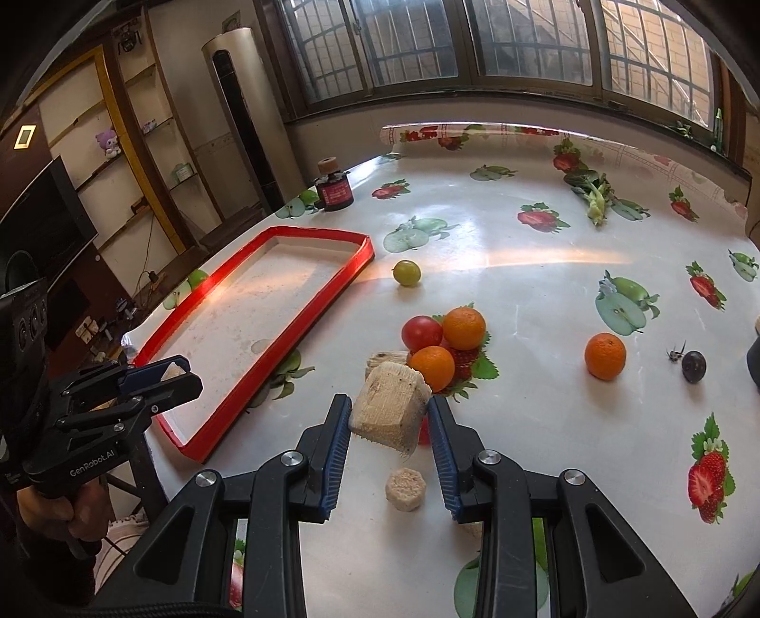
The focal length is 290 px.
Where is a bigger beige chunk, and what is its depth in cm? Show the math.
Location: (389, 408)
Endpoints: (378, 443), (407, 366)
Size in the image = √((407 − 378)² + (443 − 366)²) = 82 px
Real size ≈ 3.3 cm
Distance from the camera = focal length × real size / size in the image = 290 × 3.3 / 82 = 11.7 cm
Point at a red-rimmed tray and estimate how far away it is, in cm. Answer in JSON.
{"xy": [212, 340], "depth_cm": 30.7}
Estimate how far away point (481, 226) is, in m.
0.350
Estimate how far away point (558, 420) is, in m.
0.175
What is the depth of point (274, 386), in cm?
24.8
